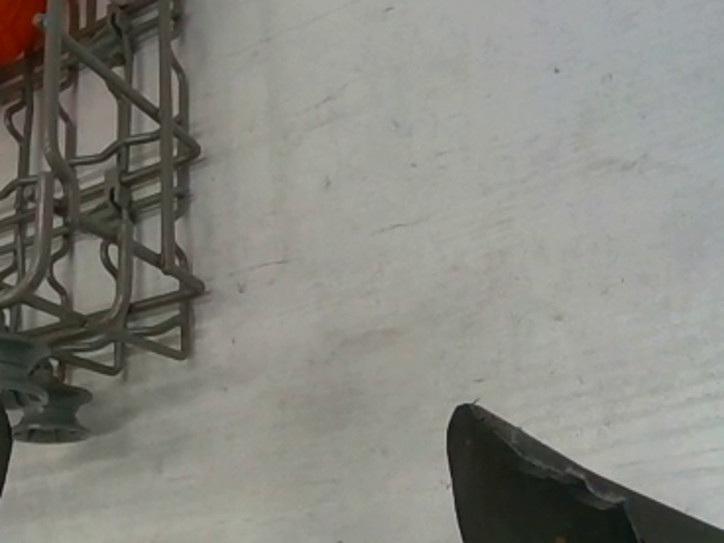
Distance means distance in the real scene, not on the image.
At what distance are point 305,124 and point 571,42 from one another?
0.094 metres

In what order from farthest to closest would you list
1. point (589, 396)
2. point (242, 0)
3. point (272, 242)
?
point (242, 0) > point (272, 242) > point (589, 396)

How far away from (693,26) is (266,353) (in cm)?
16.5

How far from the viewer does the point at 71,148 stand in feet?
1.097

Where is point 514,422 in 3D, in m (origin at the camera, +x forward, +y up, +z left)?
(0.229, -0.044, -0.044)

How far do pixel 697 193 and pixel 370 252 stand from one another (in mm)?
98

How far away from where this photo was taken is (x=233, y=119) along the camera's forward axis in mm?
307

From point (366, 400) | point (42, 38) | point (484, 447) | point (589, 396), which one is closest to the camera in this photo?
point (484, 447)

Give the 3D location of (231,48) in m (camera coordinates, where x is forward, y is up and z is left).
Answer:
(0.318, 0.091, 0.054)

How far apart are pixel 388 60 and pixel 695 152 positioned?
10.8 centimetres

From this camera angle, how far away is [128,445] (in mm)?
277

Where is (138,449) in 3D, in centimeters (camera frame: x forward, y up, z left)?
(27.5, -6.6, 8.3)

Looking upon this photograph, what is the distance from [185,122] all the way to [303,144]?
5.7cm

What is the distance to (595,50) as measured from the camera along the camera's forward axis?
257 millimetres

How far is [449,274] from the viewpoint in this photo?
0.252m

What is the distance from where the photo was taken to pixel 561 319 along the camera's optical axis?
234 mm

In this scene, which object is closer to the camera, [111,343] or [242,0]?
[111,343]

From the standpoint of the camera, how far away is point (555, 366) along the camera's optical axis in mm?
230

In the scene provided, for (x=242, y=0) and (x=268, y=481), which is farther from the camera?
(x=242, y=0)

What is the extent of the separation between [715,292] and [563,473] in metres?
0.132

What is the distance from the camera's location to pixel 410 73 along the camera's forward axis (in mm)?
281

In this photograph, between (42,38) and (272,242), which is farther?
(42,38)

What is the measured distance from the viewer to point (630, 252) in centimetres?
23.2
